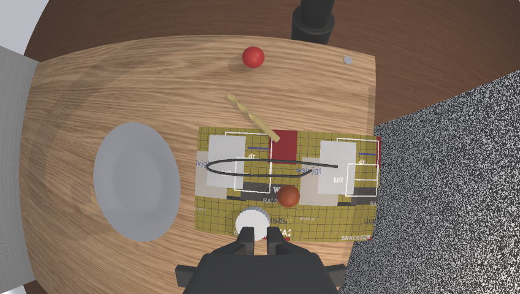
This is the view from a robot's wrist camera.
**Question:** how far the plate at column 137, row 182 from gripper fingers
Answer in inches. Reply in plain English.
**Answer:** The plate at column 137, row 182 lies roughly 14.3 inches from the fingertips.

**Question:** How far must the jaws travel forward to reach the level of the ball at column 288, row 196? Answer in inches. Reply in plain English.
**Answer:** For the fingertips to be even with the ball at column 288, row 196, the arm must advance 7.0 inches.

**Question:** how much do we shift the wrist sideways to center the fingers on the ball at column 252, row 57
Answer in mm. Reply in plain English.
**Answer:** The lateral move that lines the hand up with the ball at column 252, row 57 is 13 millimetres to the left.

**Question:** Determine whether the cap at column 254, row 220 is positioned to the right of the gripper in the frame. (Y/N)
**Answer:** N.

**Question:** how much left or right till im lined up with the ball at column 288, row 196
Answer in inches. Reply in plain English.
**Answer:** Taken left-right from the claw, the ball at column 288, row 196 is located 1.8 inches to the right.

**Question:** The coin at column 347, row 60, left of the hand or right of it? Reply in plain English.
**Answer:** With respect to the fingers, the coin at column 347, row 60 is located on the right.

